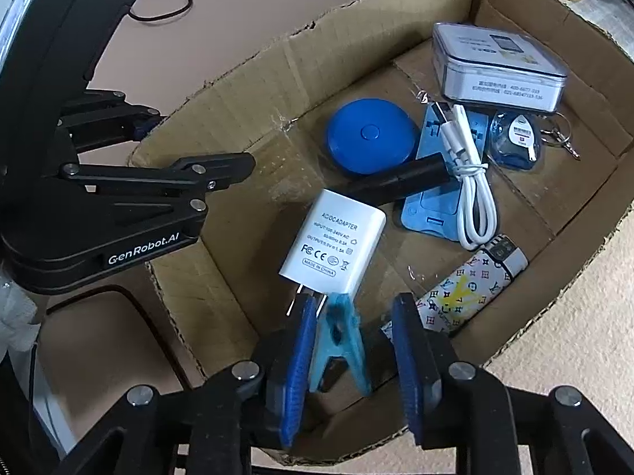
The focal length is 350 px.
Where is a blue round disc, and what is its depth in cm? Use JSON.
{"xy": [372, 135], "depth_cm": 19.1}
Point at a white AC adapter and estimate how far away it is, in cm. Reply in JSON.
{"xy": [337, 240], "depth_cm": 16.0}
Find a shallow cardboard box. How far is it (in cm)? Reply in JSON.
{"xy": [225, 295], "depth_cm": 17.8}
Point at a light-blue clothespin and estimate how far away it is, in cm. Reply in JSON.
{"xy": [340, 323], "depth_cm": 14.7}
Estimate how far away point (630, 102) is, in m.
0.16
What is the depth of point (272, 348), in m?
0.09
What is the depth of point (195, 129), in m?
0.17
